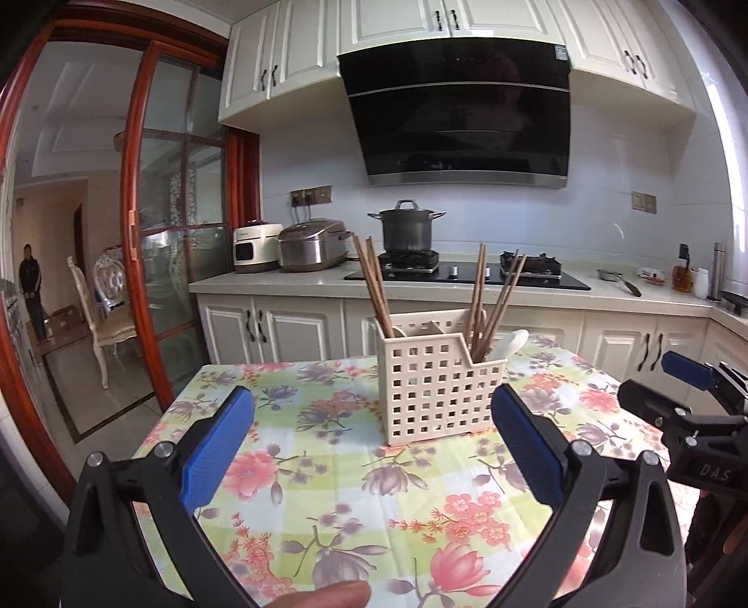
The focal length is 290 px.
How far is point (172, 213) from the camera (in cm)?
113.6
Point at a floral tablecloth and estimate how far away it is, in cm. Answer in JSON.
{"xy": [327, 473], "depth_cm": 28.7}
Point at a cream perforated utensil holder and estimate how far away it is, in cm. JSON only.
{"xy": [437, 388], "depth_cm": 30.8}
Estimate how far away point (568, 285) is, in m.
0.733
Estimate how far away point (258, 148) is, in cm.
147.4
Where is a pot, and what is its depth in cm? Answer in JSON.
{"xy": [407, 229], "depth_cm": 99.2}
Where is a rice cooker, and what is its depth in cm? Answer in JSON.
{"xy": [313, 245], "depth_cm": 114.0}
